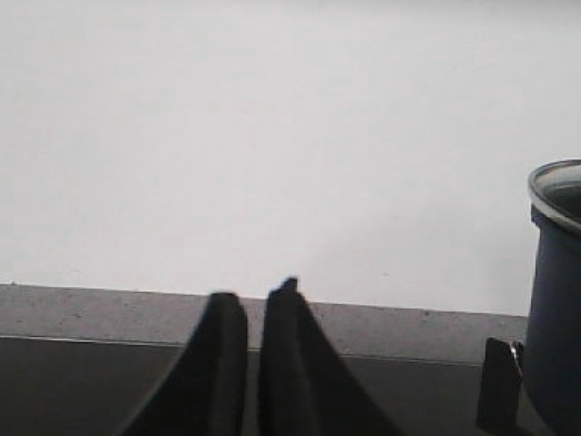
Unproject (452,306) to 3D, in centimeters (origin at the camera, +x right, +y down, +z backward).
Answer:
(12.5, 6.6, -59.6)

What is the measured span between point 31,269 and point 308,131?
23.6 cm

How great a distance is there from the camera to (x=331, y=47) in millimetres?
532

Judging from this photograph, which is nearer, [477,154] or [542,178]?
[542,178]

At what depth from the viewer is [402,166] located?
56.1 cm

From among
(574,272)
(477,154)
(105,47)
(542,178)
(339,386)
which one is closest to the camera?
(339,386)

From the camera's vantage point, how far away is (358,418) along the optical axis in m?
0.075

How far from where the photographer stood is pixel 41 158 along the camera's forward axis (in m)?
0.546

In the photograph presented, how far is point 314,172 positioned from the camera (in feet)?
1.836

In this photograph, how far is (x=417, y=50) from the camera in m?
0.536

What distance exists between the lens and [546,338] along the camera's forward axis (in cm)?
31.9

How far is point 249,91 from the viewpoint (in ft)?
1.766

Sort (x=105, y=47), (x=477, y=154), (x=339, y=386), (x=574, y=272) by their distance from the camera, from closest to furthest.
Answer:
(x=339, y=386) → (x=574, y=272) → (x=105, y=47) → (x=477, y=154)

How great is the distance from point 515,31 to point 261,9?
0.183 meters

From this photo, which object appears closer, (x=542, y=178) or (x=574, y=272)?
(x=574, y=272)

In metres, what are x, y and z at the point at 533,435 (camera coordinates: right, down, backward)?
(0.125, 0.111, -0.413)

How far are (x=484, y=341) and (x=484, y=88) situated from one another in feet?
0.588

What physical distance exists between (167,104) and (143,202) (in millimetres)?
78

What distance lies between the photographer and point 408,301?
59.4cm

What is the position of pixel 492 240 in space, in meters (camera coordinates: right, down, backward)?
(0.152, 0.016, -0.581)

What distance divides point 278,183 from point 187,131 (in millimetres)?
78

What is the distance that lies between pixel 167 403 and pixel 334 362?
0.80 inches

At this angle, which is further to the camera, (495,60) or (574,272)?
(495,60)
